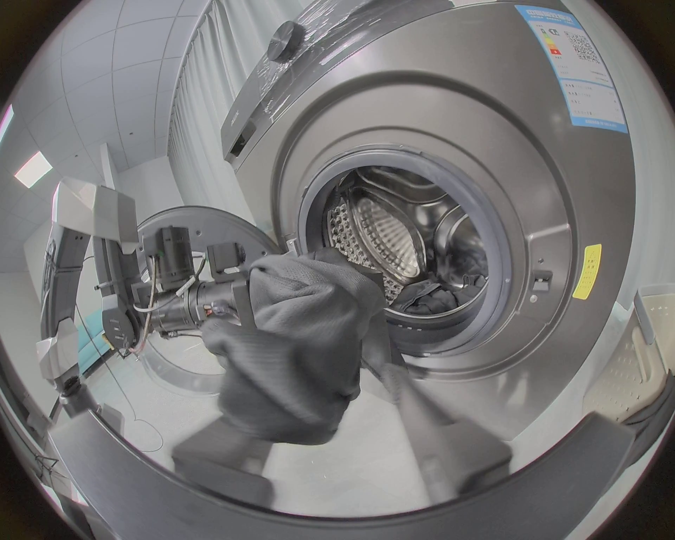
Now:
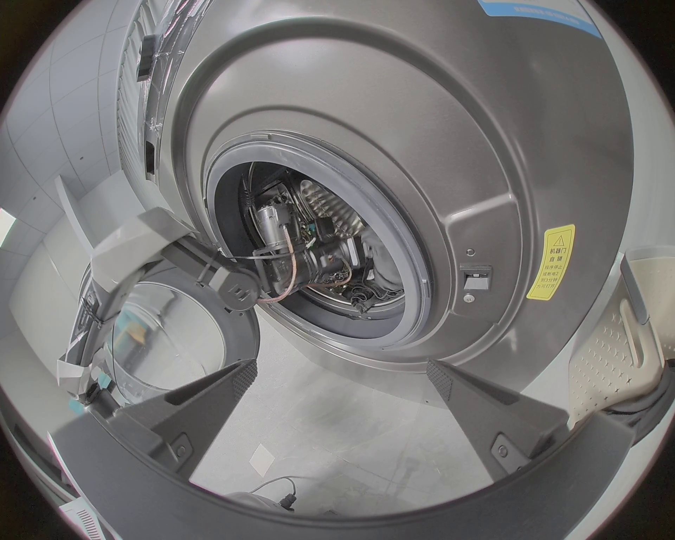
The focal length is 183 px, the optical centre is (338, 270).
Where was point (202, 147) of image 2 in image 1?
[324, 142]
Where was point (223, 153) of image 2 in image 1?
[358, 151]
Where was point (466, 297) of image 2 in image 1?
[532, 298]
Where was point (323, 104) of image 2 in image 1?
[467, 144]
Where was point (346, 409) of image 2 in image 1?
[365, 426]
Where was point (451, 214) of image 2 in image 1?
[533, 233]
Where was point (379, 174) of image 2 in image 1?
[494, 199]
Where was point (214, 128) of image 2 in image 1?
[351, 129]
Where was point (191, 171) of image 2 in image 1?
[291, 161]
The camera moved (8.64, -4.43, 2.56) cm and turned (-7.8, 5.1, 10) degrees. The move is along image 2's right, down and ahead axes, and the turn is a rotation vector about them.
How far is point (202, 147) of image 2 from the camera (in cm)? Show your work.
In image 1: (324, 142)
Lens distortion: too large to triangulate
Estimated depth ≈ 14.7 cm
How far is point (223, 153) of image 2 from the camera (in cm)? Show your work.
In image 1: (358, 151)
Lens distortion: too large to triangulate
Estimated depth ≈ 13.3 cm
